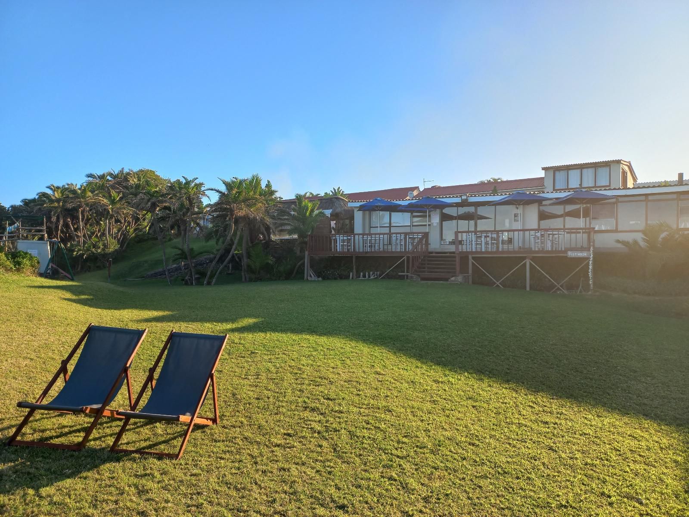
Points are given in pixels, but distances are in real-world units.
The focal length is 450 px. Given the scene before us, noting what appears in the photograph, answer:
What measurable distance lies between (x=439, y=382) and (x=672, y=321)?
880 cm

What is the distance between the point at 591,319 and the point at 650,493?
7.70m

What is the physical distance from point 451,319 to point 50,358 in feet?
24.8

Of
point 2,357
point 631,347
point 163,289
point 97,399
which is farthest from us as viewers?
point 163,289

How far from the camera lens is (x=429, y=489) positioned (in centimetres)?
369

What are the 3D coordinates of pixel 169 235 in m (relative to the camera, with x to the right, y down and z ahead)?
(-12.30, -1.65, 31.83)

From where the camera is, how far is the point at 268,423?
484 cm

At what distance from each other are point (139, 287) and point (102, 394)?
1746cm

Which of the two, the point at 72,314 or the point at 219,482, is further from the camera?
the point at 72,314

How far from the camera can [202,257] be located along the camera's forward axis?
26828mm

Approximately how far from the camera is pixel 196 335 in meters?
5.11

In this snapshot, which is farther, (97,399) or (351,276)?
(351,276)

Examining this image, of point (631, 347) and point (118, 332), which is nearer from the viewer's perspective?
point (118, 332)

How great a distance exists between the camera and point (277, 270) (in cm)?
2192

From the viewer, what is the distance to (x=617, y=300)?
14.1 m

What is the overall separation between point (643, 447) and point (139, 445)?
4.91 metres

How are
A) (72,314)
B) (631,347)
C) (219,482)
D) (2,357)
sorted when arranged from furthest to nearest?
(72,314)
(631,347)
(2,357)
(219,482)

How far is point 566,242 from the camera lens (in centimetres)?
1828

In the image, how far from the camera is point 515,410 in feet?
17.3

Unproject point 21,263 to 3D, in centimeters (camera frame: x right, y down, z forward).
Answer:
(-1172, 20, 1645)

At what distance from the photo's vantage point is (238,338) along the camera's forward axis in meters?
8.27

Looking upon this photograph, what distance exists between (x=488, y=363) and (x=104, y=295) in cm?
1140

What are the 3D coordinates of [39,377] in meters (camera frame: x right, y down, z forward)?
(-4.08, 1.59, 6.06)
